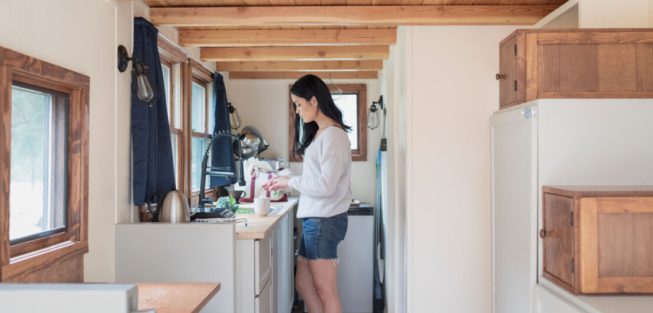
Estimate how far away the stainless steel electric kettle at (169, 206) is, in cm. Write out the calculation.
Edges: (145, 204), (188, 204)
Actual size: about 22.2 cm
Size in the image = 188 - 145 = 43 px
Focal length: about 490 px
Distance = focal length * actual size / size in the image = 490 * 22.2 / 43 = 253.0 cm
